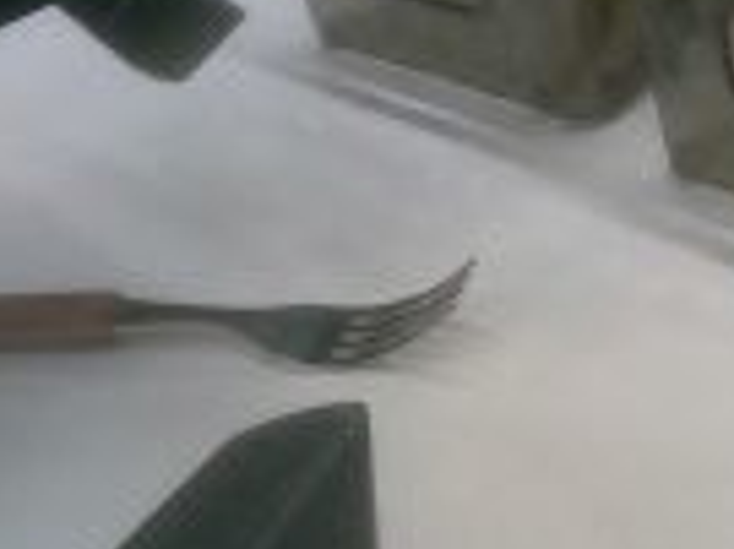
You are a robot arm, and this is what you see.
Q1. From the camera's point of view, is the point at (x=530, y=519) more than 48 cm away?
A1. no

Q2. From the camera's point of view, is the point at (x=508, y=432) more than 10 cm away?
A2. yes

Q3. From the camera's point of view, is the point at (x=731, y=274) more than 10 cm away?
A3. yes

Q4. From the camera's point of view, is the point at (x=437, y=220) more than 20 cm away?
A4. yes

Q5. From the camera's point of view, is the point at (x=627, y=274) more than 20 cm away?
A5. yes

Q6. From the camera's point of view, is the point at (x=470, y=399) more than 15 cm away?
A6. yes

